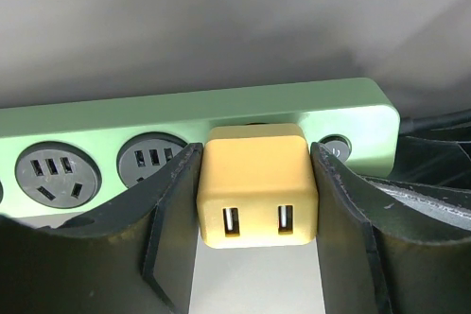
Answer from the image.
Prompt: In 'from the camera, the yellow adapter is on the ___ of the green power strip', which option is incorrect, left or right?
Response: right

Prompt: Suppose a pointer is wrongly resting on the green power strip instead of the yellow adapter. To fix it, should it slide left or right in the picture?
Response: left

